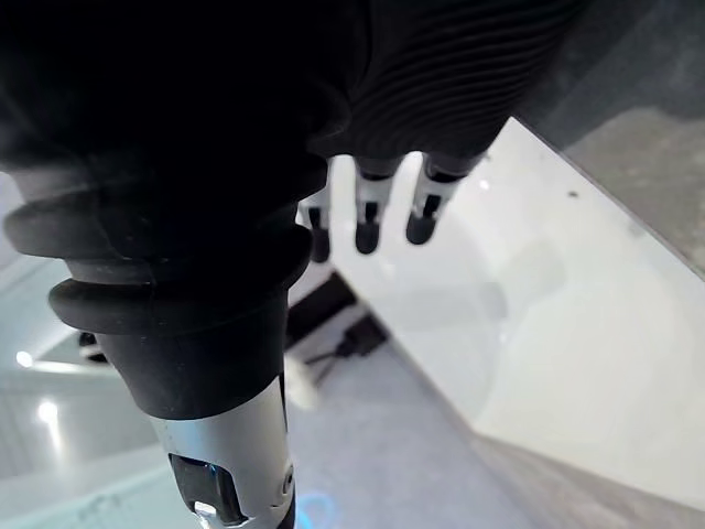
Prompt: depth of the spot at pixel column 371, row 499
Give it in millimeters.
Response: approx. 422 millimeters

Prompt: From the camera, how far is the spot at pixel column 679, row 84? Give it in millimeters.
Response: approx. 104 millimeters

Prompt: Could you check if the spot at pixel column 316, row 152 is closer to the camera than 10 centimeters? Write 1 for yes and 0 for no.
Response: 1

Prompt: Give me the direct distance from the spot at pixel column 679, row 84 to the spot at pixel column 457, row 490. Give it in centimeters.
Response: approx. 45.1 centimeters

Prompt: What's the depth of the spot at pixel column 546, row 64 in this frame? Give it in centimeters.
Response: approx. 6.1 centimeters

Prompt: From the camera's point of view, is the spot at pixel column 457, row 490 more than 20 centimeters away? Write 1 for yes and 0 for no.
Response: 1

